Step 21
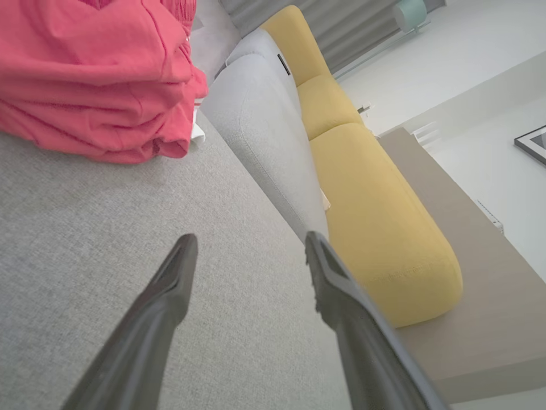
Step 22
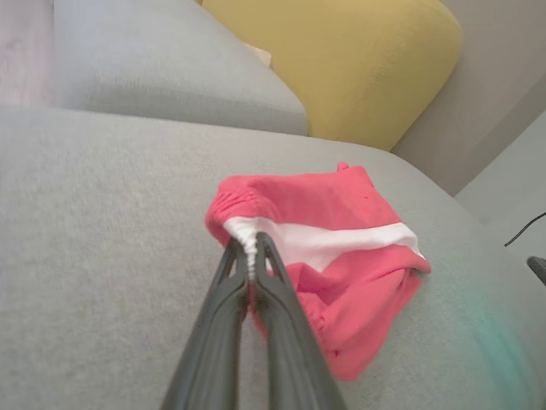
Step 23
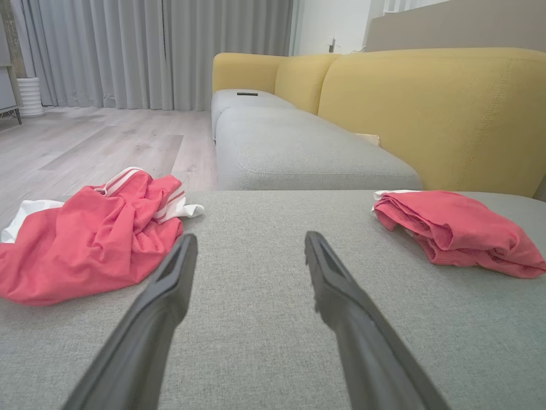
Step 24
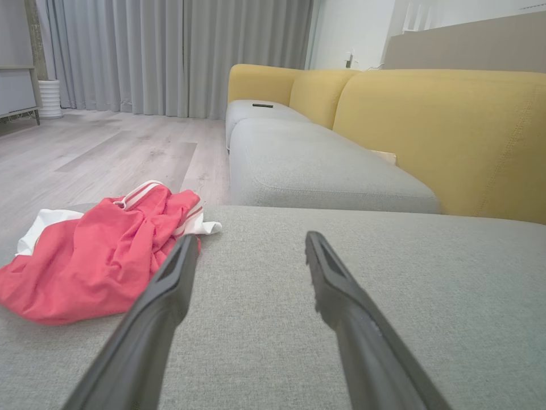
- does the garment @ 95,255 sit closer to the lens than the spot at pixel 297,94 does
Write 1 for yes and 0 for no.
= 1
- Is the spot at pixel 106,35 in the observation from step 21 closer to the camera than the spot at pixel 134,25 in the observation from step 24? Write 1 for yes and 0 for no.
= 1
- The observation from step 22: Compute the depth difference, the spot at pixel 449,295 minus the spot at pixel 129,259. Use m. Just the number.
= 0.144
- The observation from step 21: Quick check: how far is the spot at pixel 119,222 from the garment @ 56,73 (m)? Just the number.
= 0.096
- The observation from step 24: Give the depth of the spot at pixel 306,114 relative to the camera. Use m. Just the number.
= 2.218
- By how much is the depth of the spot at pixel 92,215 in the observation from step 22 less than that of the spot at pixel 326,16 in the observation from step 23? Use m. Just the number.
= 2.240
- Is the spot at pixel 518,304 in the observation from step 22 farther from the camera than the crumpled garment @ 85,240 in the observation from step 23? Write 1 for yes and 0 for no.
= 1
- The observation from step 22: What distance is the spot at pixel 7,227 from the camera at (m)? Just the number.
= 0.158
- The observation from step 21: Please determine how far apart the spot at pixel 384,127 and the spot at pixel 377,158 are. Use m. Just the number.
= 0.834
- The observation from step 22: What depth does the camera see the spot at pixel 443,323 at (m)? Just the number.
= 0.284
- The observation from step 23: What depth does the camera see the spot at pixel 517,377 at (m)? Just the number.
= 0.226
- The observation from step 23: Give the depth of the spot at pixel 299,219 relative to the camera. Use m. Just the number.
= 0.404
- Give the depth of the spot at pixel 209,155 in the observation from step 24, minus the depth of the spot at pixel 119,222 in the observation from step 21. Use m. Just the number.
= 1.920
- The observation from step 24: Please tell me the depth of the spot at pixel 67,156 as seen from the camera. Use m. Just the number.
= 1.713
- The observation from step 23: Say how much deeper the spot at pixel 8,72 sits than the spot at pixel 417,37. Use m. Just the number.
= 0.730
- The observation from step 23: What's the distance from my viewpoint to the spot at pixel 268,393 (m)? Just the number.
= 0.193
